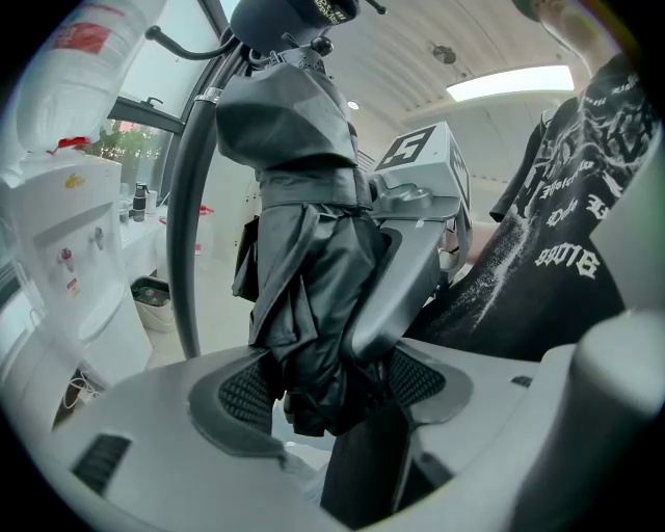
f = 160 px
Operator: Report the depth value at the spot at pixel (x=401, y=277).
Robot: About 8.8 centimeters from the camera.
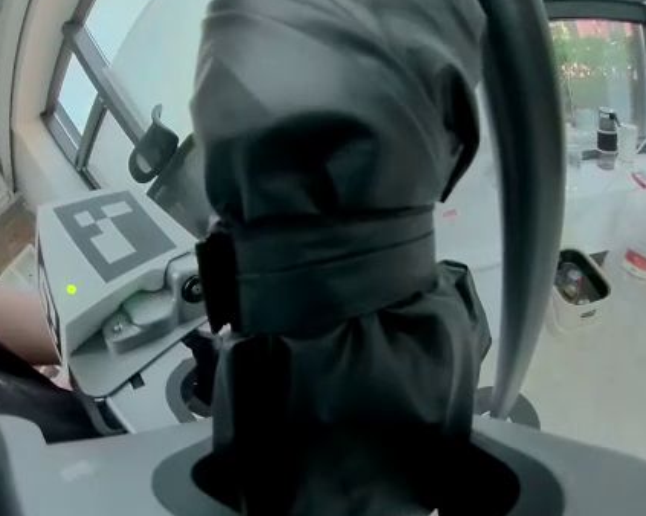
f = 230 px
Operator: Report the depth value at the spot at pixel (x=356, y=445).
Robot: About 5.8 centimeters from the camera.
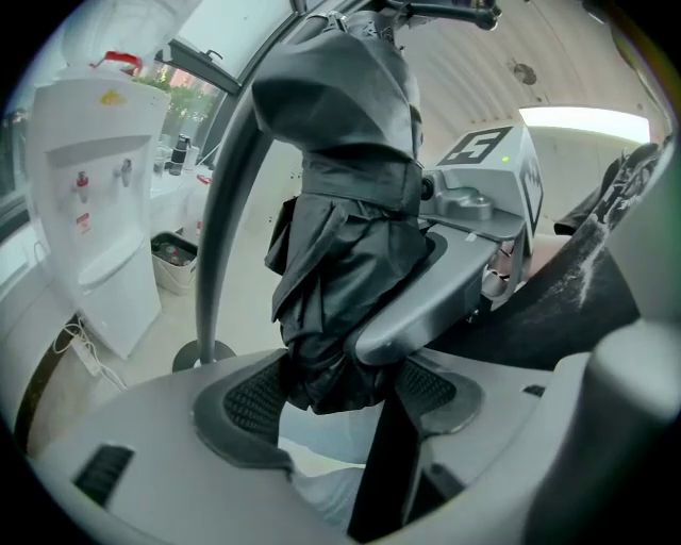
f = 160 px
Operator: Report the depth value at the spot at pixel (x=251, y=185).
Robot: About 16.6 centimeters from the camera.
